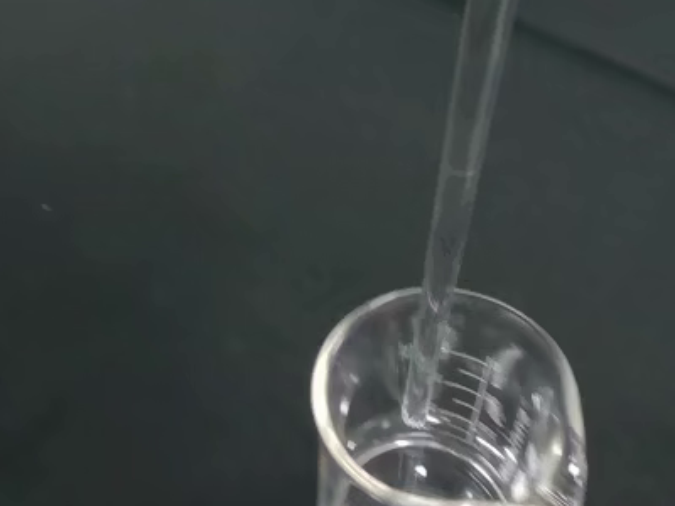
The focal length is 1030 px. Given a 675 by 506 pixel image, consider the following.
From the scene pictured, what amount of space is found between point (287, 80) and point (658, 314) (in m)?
0.196

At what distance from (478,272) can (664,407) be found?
3.34 inches

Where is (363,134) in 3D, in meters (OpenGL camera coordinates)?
(0.012, 0.053, -0.459)

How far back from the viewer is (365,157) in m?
0.450

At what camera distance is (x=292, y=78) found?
0.482 meters

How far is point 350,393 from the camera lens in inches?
11.35

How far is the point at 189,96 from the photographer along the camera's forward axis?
0.473m

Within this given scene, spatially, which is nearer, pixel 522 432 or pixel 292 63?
pixel 522 432

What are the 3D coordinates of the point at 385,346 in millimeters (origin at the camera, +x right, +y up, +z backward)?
(13, -26, -290)

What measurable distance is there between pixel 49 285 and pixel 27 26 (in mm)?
165

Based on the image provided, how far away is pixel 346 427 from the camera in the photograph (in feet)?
0.990

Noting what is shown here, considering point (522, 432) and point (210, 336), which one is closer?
point (522, 432)

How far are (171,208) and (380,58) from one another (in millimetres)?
134

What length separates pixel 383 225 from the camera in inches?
16.78

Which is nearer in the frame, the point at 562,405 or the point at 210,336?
the point at 562,405

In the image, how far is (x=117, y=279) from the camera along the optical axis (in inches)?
15.90

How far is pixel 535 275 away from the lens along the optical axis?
412 millimetres
